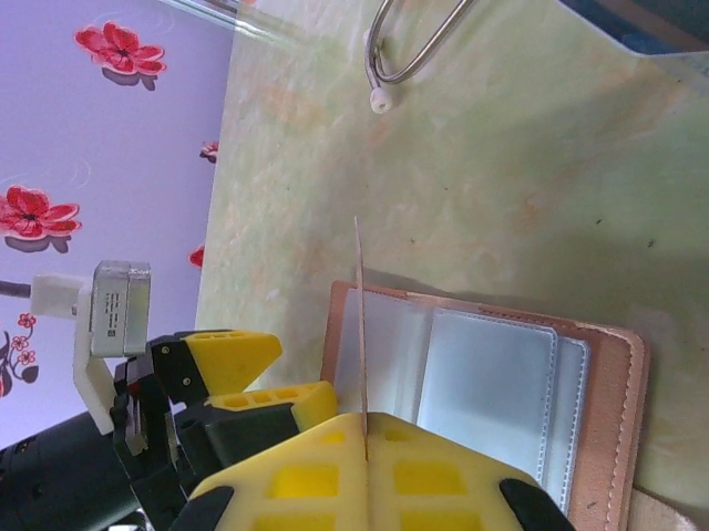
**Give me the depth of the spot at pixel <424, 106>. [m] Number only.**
0.215

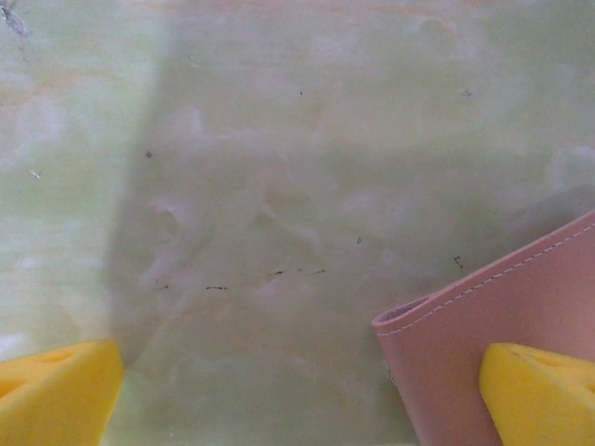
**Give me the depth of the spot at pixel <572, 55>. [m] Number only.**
0.106

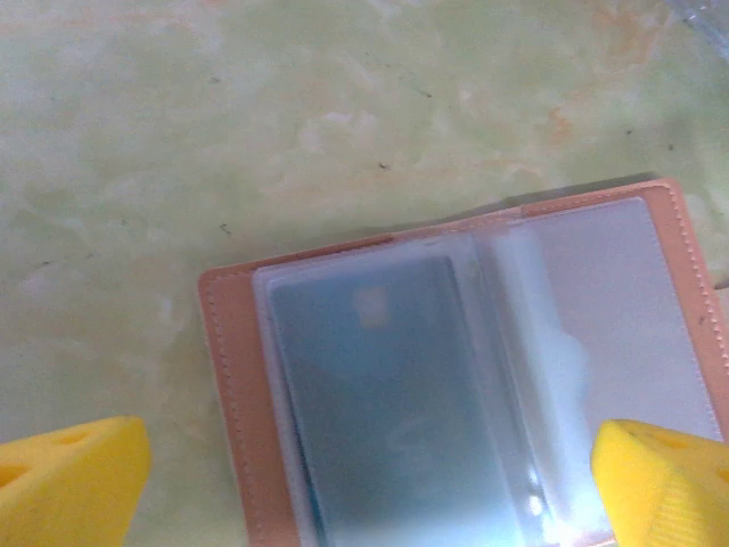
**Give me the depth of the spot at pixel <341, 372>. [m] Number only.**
0.132

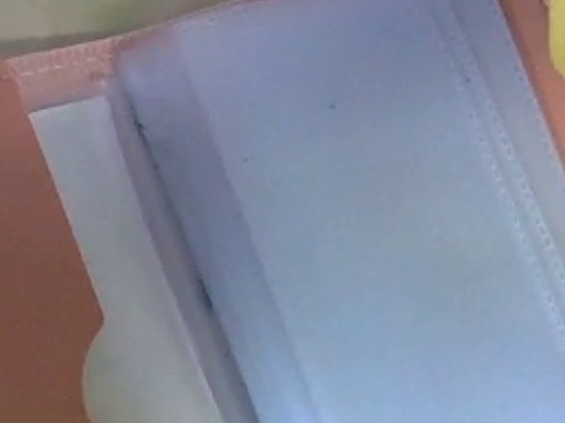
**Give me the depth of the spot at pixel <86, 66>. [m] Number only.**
0.138

